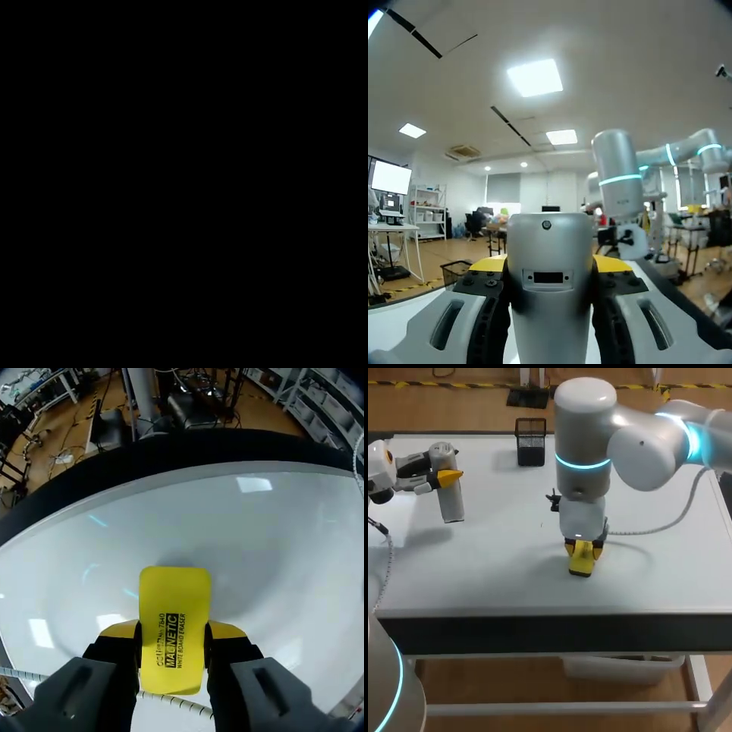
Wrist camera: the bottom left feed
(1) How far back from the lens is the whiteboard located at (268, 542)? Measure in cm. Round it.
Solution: ~14 cm
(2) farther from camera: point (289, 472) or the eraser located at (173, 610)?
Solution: point (289, 472)
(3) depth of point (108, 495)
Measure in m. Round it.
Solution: ~0.14 m
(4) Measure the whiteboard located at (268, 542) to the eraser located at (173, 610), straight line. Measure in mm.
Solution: ~106 mm
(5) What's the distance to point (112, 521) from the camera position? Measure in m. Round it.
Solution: ~0.14 m
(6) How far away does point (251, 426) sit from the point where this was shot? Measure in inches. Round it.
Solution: ~40 in
